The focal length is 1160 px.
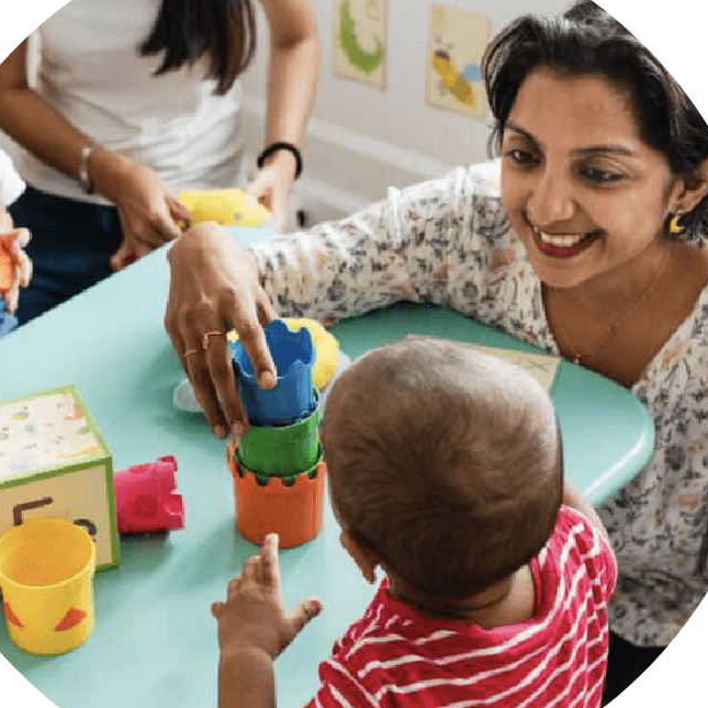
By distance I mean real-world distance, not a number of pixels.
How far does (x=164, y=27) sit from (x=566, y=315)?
0.58 meters

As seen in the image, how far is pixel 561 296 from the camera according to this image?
39.9 inches

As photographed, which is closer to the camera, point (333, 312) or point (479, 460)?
point (479, 460)

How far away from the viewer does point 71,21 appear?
50.6 inches

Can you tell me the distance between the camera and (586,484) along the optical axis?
82cm

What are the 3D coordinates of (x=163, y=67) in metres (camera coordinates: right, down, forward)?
(-0.22, -0.33, 1.33)

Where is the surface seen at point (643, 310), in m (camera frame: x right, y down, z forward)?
(0.25, -0.04, 0.99)

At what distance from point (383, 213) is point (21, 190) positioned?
1.27 ft

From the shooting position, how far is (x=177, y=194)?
1288mm

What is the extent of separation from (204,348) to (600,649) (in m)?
0.35

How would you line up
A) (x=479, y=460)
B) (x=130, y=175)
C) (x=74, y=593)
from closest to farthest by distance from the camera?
1. (x=479, y=460)
2. (x=74, y=593)
3. (x=130, y=175)

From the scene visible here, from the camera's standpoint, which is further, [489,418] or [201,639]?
[201,639]

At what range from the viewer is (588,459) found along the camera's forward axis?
2.76 feet

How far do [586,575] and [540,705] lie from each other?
0.29 feet

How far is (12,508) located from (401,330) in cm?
41

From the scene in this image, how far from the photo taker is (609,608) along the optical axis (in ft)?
3.66

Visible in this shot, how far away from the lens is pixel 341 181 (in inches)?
59.1

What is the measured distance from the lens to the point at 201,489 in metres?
0.81

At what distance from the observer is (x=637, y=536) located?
1029mm

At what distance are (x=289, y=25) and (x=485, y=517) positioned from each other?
0.93m

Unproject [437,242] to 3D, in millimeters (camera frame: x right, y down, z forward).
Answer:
(73, -98, 1017)

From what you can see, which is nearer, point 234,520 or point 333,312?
point 234,520

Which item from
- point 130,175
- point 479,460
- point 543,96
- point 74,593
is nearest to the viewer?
point 479,460
